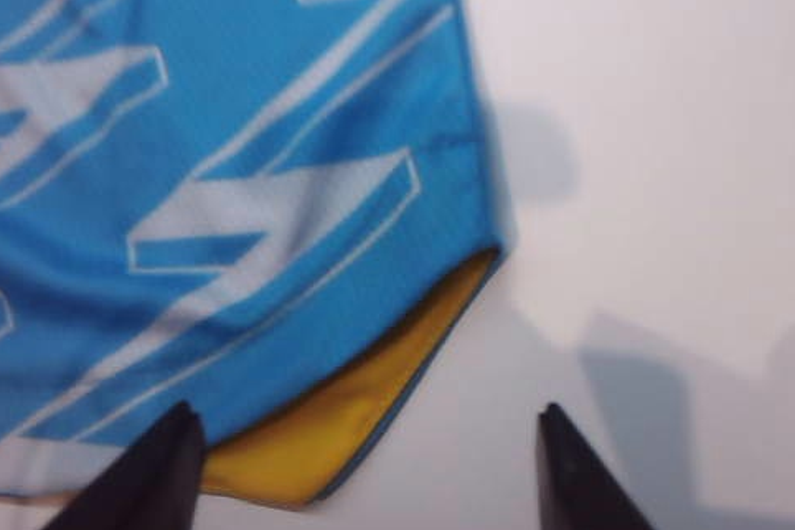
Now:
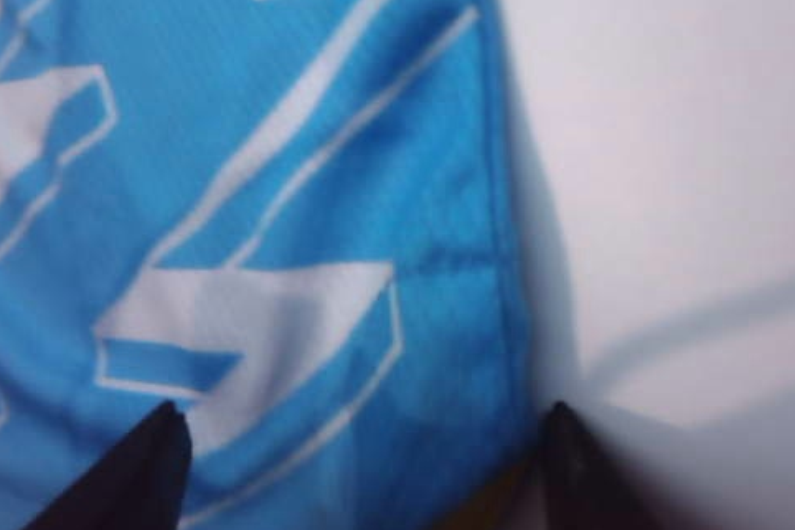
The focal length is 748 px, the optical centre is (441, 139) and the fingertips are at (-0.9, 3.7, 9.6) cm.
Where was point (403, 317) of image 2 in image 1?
[419, 172]
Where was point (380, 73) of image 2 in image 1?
[388, 45]
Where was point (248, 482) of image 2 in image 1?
[264, 319]
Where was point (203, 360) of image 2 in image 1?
[230, 242]
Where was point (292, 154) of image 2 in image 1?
[319, 97]
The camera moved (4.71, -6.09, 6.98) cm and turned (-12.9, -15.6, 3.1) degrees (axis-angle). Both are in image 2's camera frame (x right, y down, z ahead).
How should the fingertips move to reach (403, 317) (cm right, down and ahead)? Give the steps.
Match in image 1: (419, 172)
Lens distortion: small
With the camera's turn undone = (419, 172) rotated by (12.9, 15.6, -3.1) degrees = (626, -5)
Disparity in y = -5 − 317 = -322 px
Pixels from centre = -5 − 139 = -144 px
Depth = (focal length × move down − pixels from centre × move ahead) / disparity = (748 × (-6.09) − (-144) × 6.98) / (-322) = (-4555.32 − (-1005.12)) / (-322) = -3550.2 / (-322) = 11.0 cm
Right of the camera = (x − centre x) × depth / focal length = (403 − 441) × 11.0 / 748 = -0.6 cm
Down from the camera = (y − centre y) × depth / focal length = (317 − 139) × 11.0 / 748 = 2.6 cm
Offset = (right, down, depth) − fingertips = (-0.6, 2.6, 11.0) − (-0.9, 3.7, 9.6) = (0.3, -1.1, 1.4) cm
If I closed now, would that point be between the fingertips? no
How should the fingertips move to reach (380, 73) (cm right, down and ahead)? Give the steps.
Match in image 1: (388, 45)
Lens distortion: small
With the camera's turn undone = (388, 45) rotated by (12.9, 15.6, -3.1) degrees = (587, -141)
Disparity in y = -141 − 73 = -214 px
Pixels from centre = -141 − 139 = -280 px
Depth = (focal length × move down − pixels from centre × move ahead) / disparity = (748 × (-6.09) − (-280) × 6.98) / (-214) = (-4555.32 − (-1954.4)) / (-214) = -2600.92 / (-214) = 12.2 cm
Right of the camera = (x − centre x) × depth / focal length = (380 − 441) × 12.2 / 748 = -1.0 cm
Down from the camera = (y − centre y) × depth / focal length = (73 − 139) × 12.2 / 748 = -1.1 cm
Offset = (right, down, depth) − fingertips = (-1.0, -1.1, 12.2) − (-0.9, 3.7, 9.6) = (-0.1, -4.8, 2.6) cm
If I closed now, would that point be between the fingertips? no
